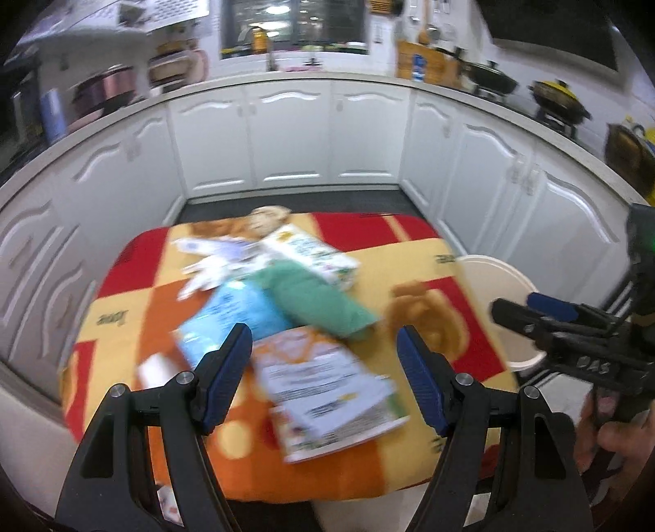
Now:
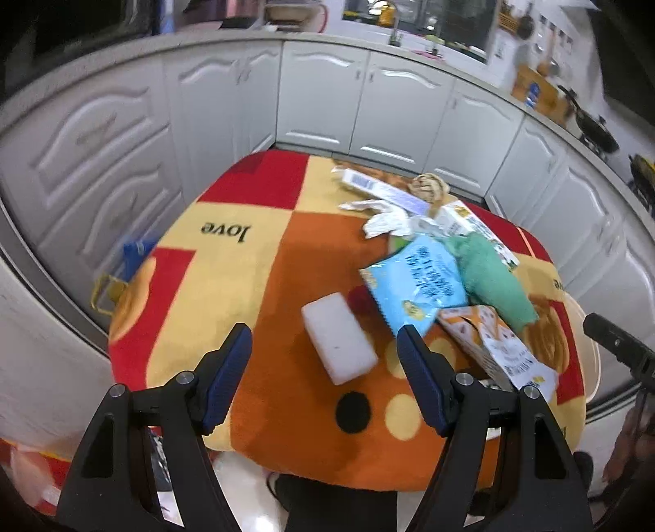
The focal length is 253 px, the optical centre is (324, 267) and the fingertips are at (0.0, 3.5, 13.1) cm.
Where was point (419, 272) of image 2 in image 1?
[224, 317]
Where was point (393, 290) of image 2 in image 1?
[201, 340]
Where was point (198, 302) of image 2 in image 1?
[101, 377]
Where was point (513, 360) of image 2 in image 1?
[314, 381]
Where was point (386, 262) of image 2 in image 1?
[193, 318]
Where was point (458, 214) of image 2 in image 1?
[278, 242]
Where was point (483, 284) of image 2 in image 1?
[295, 307]
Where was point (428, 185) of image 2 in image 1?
[256, 222]
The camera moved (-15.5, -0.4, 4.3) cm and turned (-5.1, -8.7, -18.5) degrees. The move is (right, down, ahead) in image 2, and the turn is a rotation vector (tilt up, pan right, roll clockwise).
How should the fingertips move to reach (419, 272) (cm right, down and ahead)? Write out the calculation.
Same point in image 1: (224, 317)
Lens distortion: too large to triangulate
Estimated depth ≈ 20.9 cm
Right of the camera ≈ 8.3 cm
Down from the camera ≈ 0.4 cm
From the fingertips = (right, down, depth) − fingertips = (8.3, 0.4, 20.9) − (0.0, 3.5, 13.1) = (8.3, -3.1, 7.8) cm
Between the fingers? no
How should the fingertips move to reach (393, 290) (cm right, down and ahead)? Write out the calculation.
Same point in image 1: (201, 340)
Lens distortion: too large to triangulate
Estimated depth ≈ 19.9 cm
Right of the camera ≈ 5.6 cm
Down from the camera ≈ 1.8 cm
From the fingertips = (right, down, depth) − fingertips = (5.6, 1.8, 19.9) − (0.0, 3.5, 13.1) = (5.6, -1.7, 6.8) cm
Between the fingers? no
